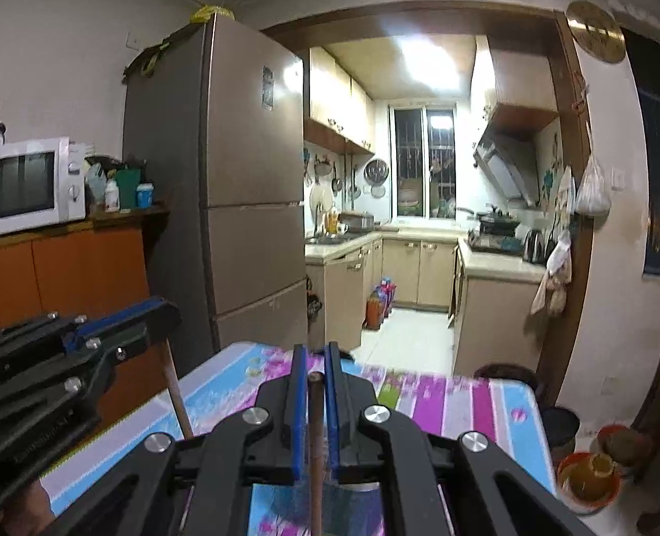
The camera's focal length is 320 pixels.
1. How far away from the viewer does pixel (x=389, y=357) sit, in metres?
2.229m
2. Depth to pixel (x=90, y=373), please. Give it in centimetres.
8.4cm
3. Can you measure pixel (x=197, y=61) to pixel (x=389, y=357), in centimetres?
214.0cm
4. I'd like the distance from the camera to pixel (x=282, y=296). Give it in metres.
1.271m
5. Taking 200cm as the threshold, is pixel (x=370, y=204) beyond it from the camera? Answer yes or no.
yes
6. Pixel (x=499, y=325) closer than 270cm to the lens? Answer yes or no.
yes
